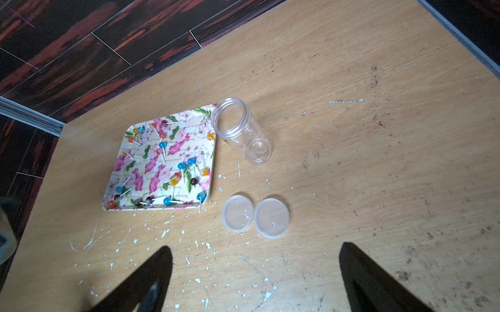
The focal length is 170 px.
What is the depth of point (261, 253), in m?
0.26
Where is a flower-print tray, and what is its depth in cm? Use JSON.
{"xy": [141, 169], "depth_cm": 42.0}
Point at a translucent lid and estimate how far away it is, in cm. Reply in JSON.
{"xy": [271, 219], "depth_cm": 27.3}
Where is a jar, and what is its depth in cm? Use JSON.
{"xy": [231, 130], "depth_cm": 22.1}
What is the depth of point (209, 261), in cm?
28.7
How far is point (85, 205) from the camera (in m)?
0.46
